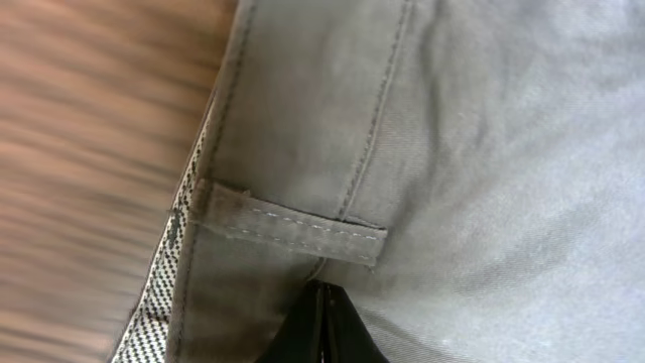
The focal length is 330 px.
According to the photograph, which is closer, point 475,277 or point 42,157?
point 42,157

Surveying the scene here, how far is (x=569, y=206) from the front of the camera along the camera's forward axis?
0.105 meters

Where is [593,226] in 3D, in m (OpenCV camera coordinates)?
(0.090, 0.015, 0.108)

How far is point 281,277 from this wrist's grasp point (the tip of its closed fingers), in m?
0.013

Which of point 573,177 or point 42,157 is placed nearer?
point 42,157

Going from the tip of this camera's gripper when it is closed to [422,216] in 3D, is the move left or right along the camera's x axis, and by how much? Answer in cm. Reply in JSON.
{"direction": "right", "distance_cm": 3.0}

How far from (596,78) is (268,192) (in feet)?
0.334

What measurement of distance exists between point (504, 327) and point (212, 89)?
123 millimetres

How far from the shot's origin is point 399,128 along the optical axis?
91 mm

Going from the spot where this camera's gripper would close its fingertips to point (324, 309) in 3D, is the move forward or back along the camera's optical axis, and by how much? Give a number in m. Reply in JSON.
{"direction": "back", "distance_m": 0.018}

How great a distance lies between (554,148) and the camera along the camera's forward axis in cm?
10.0

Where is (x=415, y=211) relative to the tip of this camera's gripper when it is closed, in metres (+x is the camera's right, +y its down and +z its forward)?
(0.028, -0.025, 0.002)

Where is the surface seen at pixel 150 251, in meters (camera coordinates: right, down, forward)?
(-0.048, 0.019, 0.090)

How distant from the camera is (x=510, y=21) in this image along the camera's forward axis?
9.0 centimetres

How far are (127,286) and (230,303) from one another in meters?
0.029

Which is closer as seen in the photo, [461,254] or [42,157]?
[42,157]

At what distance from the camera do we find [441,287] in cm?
10.5

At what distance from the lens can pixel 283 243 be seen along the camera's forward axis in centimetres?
9.3

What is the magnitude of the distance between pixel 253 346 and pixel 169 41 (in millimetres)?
89

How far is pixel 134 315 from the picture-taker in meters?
0.093

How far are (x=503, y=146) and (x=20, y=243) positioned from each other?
0.450 feet

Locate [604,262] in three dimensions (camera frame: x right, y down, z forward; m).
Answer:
(0.097, 0.028, 0.112)

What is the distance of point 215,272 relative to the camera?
9.3 centimetres

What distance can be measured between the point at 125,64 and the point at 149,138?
0.019 metres

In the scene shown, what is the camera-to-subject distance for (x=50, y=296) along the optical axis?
0.090m
